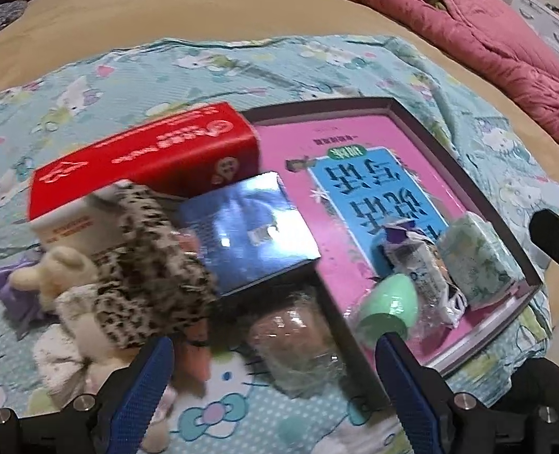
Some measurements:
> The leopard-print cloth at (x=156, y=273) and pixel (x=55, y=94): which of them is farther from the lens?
pixel (x=55, y=94)
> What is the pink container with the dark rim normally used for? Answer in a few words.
Holding or carrying small items
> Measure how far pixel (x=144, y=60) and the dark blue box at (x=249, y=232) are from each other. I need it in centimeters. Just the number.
42.4
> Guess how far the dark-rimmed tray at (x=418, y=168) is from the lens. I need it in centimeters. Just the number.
35.0
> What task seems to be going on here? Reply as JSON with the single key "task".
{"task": "sorting or tidying assorted items on a table"}
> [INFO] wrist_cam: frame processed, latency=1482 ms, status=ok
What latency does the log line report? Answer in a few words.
1482 ms
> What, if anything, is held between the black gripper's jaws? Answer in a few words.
Nothing that can be seen
